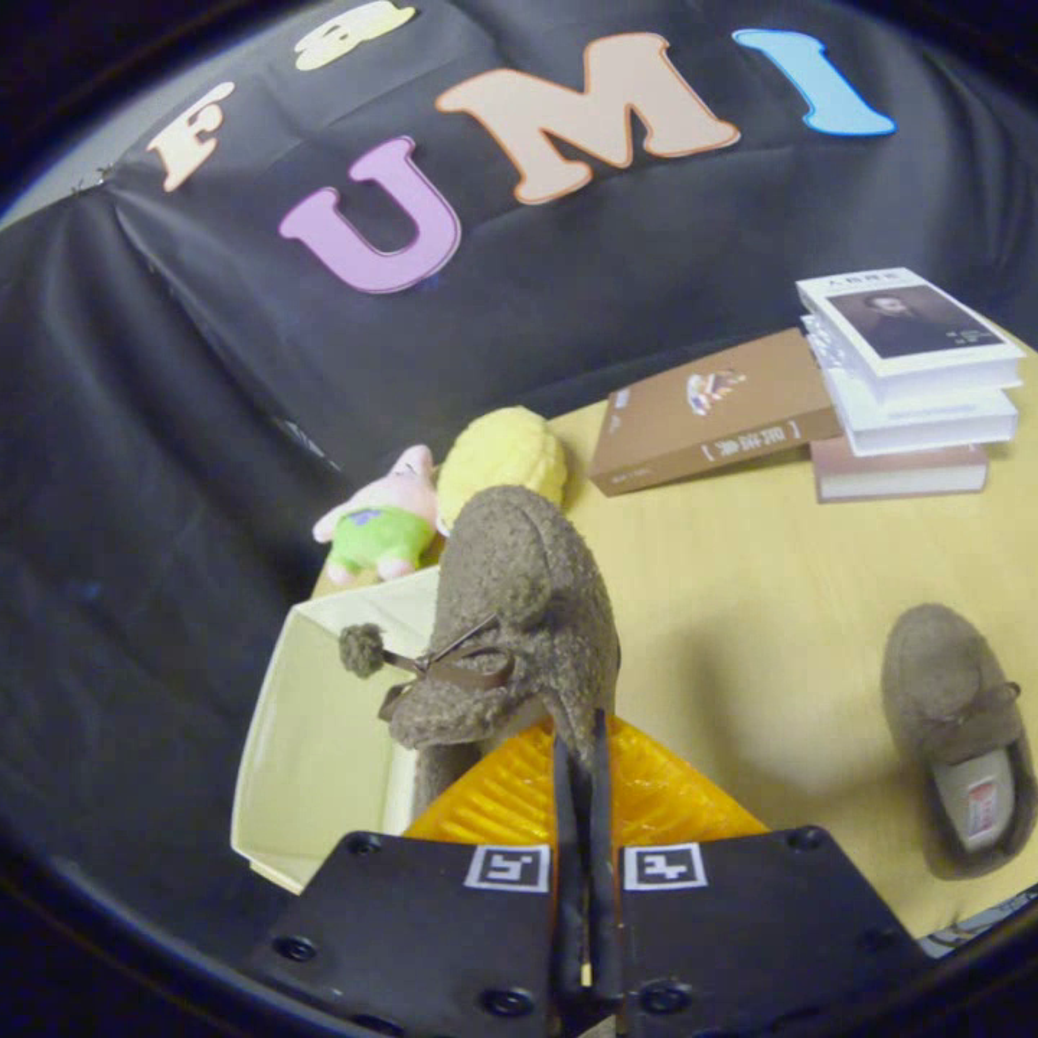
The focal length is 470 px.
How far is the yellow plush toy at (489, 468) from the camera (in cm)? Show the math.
True size ≈ 15.1 cm
Opposite edges: (438, 481), (562, 450)
Size in pixels = √((562 - 438)² + (481 - 450)²) = 128 px
Distance from the camera = focal length · true size / size in pixels = 470 · 15.1 / 128 = 55.4 cm
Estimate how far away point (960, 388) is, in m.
0.303
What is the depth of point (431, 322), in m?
0.732
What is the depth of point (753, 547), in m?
0.412
